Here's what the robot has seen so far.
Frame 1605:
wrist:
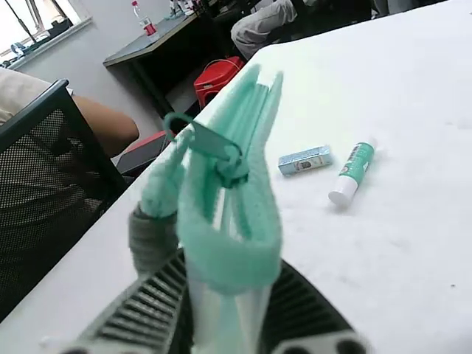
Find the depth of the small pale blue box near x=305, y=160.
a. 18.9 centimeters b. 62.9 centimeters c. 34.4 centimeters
c.
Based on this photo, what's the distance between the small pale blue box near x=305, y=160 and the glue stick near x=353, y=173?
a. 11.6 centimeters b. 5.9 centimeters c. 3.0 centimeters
b.
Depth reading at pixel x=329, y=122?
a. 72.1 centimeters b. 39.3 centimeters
b.
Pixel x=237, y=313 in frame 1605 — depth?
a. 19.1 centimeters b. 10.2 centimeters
b.
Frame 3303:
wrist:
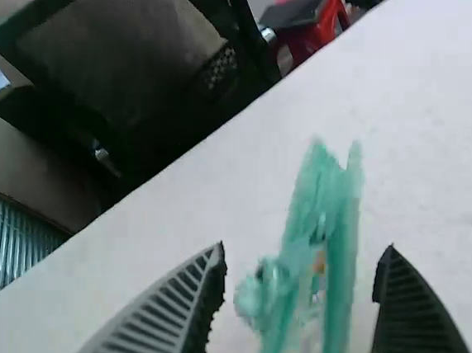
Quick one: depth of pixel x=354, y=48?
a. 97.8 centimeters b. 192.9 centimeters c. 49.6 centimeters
c.
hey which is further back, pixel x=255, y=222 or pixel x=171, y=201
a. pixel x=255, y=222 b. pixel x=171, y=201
b.
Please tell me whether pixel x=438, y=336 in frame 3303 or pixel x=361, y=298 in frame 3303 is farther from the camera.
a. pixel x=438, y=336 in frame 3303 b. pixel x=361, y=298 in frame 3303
b.
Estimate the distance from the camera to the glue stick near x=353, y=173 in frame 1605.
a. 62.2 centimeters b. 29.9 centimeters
b.
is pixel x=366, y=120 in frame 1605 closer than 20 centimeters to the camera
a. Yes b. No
b.
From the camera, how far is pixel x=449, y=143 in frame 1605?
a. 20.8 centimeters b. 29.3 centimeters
b.
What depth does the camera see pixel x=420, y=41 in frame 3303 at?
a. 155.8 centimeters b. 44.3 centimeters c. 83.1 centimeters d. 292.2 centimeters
b.
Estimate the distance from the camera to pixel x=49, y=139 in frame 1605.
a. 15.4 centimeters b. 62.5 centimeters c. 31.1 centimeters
b.
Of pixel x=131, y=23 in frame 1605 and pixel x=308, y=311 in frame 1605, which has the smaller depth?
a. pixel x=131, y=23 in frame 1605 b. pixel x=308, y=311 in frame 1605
b.
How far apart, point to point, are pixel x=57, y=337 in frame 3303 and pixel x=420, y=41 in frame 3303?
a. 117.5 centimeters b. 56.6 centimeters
b.
